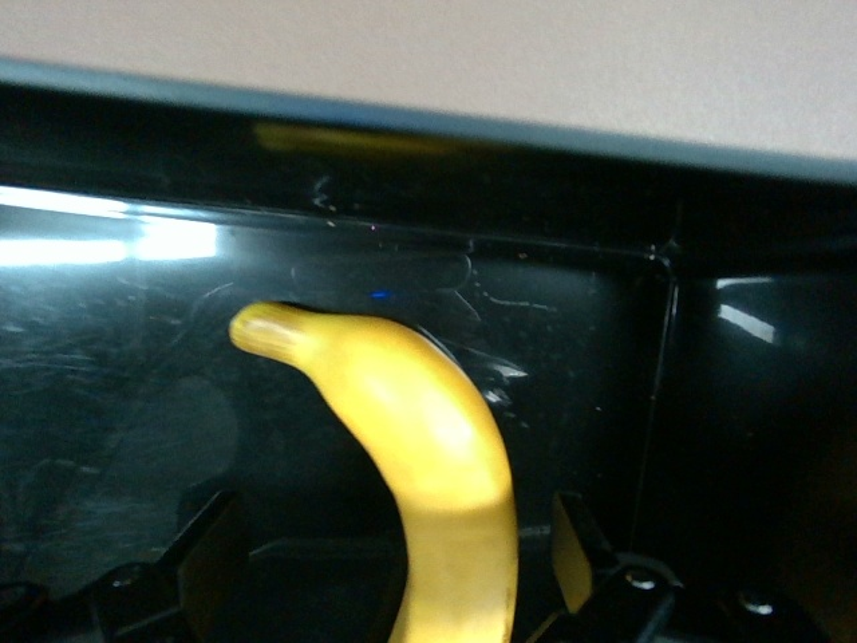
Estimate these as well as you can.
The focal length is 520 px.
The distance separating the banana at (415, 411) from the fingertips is 4.4 cm.
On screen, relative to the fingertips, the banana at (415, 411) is higher.
